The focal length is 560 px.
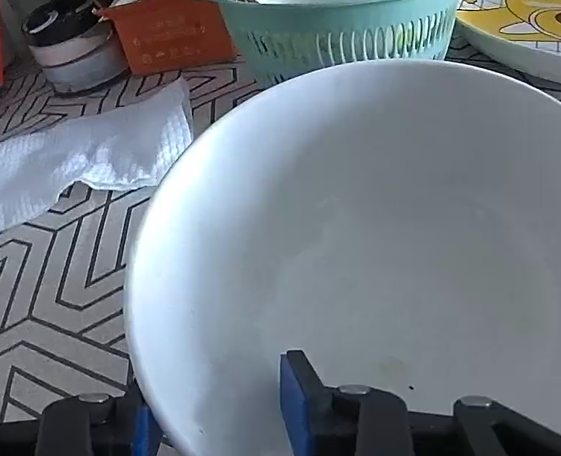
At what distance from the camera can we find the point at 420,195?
0.176 m

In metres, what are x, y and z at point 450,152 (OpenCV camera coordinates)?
(0.055, -0.024, 0.171)

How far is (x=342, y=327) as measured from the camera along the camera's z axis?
6.63 inches

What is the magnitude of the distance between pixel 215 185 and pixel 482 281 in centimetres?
8.7

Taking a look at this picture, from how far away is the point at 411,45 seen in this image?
25.5cm

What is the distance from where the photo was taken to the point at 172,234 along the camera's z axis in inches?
5.84

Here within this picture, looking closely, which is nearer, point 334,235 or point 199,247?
point 199,247

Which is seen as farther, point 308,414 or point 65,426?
point 308,414

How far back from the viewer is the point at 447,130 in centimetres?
17.0

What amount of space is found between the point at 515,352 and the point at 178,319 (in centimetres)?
9.9

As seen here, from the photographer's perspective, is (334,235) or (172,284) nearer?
(172,284)

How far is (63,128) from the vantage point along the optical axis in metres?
0.349

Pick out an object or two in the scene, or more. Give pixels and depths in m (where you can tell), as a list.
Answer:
- teal colander (337, 3)
- white bowl (404, 257): 0.175 m

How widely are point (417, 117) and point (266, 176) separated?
0.052 m

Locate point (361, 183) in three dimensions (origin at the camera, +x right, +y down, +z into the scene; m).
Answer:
(0.026, -0.014, 0.177)

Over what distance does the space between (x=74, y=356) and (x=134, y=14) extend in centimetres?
25.0

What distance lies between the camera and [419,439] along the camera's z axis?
9.0cm

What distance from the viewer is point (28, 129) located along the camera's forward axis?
0.373 metres
